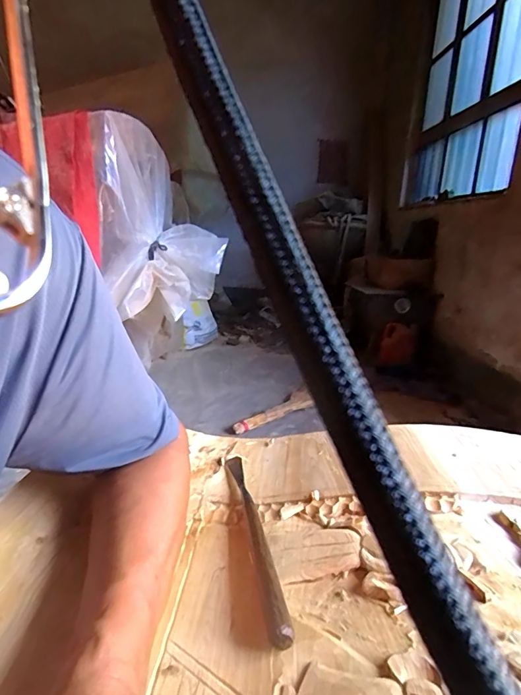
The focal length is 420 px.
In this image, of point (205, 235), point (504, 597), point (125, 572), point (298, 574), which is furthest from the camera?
point (205, 235)

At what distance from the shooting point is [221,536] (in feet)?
1.291

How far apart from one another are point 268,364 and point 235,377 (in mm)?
284

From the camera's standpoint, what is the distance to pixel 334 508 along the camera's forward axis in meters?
0.404

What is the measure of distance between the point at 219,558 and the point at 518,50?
276.8 centimetres

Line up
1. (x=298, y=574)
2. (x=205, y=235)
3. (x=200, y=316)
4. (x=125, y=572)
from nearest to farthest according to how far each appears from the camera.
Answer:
1. (x=125, y=572)
2. (x=298, y=574)
3. (x=205, y=235)
4. (x=200, y=316)

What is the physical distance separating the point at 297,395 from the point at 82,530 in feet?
5.419

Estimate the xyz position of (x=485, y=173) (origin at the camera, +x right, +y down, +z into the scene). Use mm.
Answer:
(1297, -1004, 2438)

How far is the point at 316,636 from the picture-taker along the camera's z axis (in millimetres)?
281

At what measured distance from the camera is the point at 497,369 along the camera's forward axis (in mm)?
2088

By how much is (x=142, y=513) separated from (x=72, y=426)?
82 millimetres

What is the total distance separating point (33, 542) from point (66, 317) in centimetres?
20.9

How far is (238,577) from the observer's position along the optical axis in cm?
34.3

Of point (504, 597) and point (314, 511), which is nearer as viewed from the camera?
point (504, 597)

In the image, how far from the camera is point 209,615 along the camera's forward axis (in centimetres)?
31.0

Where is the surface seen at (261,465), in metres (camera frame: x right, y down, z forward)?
(0.001, 0.142, 0.508)

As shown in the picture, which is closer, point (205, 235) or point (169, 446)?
point (169, 446)

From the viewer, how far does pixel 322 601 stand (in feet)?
1.023

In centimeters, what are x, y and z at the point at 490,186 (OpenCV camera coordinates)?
(128.8, -90.0, 236.5)

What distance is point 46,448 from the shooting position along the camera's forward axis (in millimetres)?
308

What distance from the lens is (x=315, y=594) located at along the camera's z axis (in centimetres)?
31.9

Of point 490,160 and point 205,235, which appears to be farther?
point 490,160
